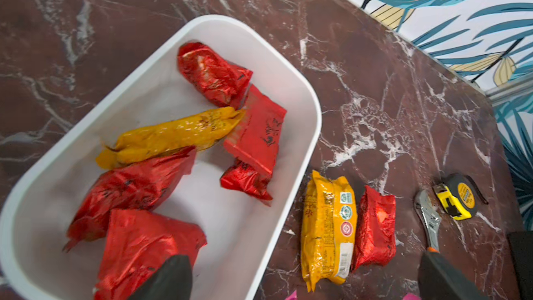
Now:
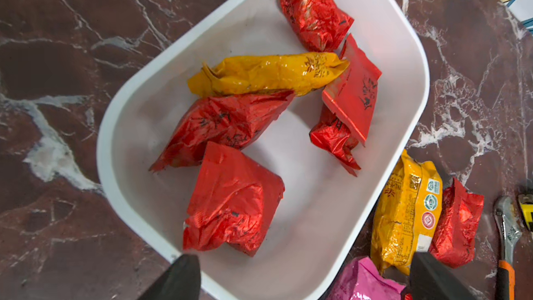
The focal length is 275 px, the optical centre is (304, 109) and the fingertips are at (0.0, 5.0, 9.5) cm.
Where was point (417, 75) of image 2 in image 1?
[311, 108]
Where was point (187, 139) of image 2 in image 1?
[92, 212]
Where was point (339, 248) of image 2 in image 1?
[254, 275]
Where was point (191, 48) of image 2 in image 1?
[92, 129]
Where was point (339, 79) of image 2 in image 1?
[239, 127]
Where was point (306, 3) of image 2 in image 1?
[202, 68]
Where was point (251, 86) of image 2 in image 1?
[150, 152]
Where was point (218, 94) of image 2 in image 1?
[121, 165]
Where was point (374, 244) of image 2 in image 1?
[303, 263]
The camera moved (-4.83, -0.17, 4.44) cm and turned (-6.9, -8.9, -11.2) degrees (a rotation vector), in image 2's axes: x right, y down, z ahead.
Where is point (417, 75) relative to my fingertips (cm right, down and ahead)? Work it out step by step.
Match in image 1: (311, 108)
Lens distortion: small
Without the rotation = (311, 108) rotated by (6.9, 8.9, 11.2) degrees = (358, 80)
Shift in x = 358 - 417 = -59 px
Pixels from centre = 358 - 304 = 54 px
Depth = (focal length * move right - pixels from centre * move ahead) / shift = (275 * (-4.83) - 54 * 4.44) / (-59) = (-1328.25 - 239.76) / (-59) = -1568.01 / (-59) = 26.6 cm
Right of the camera ≈ 11.0 cm
Down from the camera ≈ -3.1 cm
Offset = (right, down, depth) - fingertips = (11.0, -3.1, 26.6) - (0.0, 5.0, 9.5) = (11.0, -8.1, 17.1) cm
Would the fingertips close on that exact spot? no
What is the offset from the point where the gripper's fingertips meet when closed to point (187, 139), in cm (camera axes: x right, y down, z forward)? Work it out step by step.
Match in image 1: (92, 212)
Lens distortion: small
Without the rotation = (92, 212) rotated by (6.9, 8.9, 11.2) degrees = (147, 134)
Shift in x = 147 - 187 = -40 px
Pixels from centre = 147 - 304 = -157 px
Depth = (focal length * move right - pixels from centre * move ahead) / shift = (275 * (-4.83) - (-157) * 4.44) / (-40) = (-1328.25 - (-697.08)) / (-40) = -631.17 / (-40) = 15.8 cm
Right of the camera = (x - centre x) * depth / focal length = (187 - 304) * 15.8 / 275 = -6.7 cm
Down from the camera = (y - centre y) * depth / focal length = (139 - 109) * 15.8 / 275 = 1.7 cm
Offset = (right, down, depth) - fingertips = (-6.7, 1.7, 15.8) - (0.0, 5.0, 9.5) = (-6.7, -3.3, 6.3) cm
Would the fingertips close on that exact spot? no
